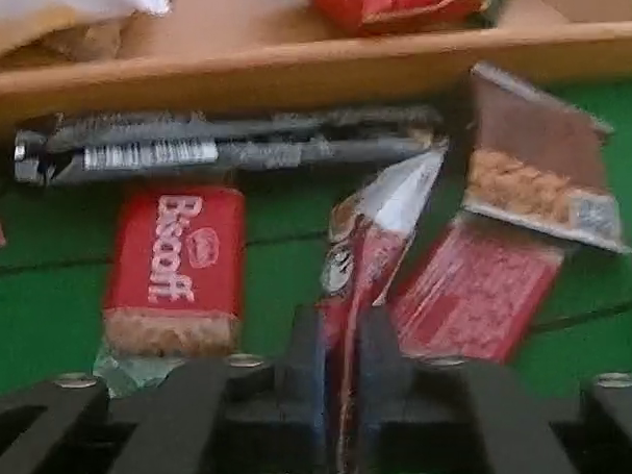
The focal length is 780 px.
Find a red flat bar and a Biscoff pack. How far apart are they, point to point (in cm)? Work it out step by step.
Red flat bar: at (479, 293), depth ~ 20.3 cm
Biscoff pack: at (174, 277), depth ~ 19.8 cm
Offset across the image ~ 8.0 cm
Depth offset = 20.3 - 19.8 = 0.5 cm
Total distance = sqrt(offset across the image**2 + depth offset**2) = sqrt(8.0**2 + 0.5**2) = 8.0 cm
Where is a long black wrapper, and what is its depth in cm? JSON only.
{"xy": [224, 147], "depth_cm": 23.0}
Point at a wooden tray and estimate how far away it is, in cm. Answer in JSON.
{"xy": [245, 79], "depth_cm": 25.1}
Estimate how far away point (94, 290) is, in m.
0.201
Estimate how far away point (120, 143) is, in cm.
22.2
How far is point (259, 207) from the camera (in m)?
0.233
